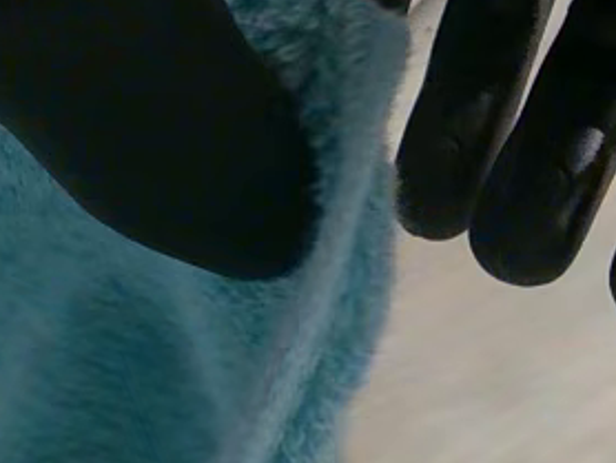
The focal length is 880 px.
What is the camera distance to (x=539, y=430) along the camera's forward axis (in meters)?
0.64

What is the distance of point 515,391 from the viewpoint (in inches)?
26.26

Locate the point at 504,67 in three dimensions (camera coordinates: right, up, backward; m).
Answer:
(0.096, 0.080, -0.427)

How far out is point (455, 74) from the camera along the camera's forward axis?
431 mm

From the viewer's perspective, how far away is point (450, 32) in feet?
1.42

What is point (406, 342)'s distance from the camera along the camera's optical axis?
0.74 metres

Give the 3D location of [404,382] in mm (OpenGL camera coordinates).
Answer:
(80, -125, -713)

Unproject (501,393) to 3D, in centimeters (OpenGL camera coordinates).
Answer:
(15.3, -12.7, -67.0)

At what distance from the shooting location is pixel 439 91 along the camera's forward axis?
436mm

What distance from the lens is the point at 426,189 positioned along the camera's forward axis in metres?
0.44

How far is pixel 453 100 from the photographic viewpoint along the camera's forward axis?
43.3 centimetres

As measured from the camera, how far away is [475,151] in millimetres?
433
